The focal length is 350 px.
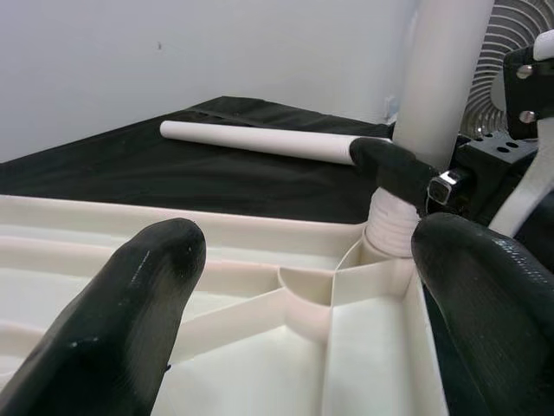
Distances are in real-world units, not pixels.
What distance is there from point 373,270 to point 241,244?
0.311ft

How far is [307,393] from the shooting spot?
0.161 metres

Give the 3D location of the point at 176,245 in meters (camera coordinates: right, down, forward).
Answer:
(-0.024, 0.009, 0.081)

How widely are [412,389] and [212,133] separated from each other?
32.4 cm

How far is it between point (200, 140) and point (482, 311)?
38.0cm

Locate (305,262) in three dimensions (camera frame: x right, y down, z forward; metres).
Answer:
(0.018, 0.037, 0.239)

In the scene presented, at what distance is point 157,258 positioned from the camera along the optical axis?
7.3cm

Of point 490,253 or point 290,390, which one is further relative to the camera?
point 290,390

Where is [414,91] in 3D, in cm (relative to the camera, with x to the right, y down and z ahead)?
(6.8, -5.9, 17.6)

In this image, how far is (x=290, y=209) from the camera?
0.299 m

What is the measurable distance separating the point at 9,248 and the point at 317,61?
0.805 metres

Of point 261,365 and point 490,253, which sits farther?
point 261,365

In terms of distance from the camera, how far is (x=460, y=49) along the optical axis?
0.159m

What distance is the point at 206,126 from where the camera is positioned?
0.406 m

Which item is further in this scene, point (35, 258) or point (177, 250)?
point (35, 258)

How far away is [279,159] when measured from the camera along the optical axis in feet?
1.251

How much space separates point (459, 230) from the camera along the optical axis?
0.084 m

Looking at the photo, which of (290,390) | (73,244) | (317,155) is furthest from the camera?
(317,155)

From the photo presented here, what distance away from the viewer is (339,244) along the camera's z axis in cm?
23.7

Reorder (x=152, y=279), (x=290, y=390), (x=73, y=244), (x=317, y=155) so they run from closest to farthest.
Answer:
1. (x=152, y=279)
2. (x=290, y=390)
3. (x=73, y=244)
4. (x=317, y=155)

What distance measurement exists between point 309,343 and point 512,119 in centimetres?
14.7

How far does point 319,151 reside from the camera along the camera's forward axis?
356mm

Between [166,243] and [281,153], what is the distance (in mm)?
307
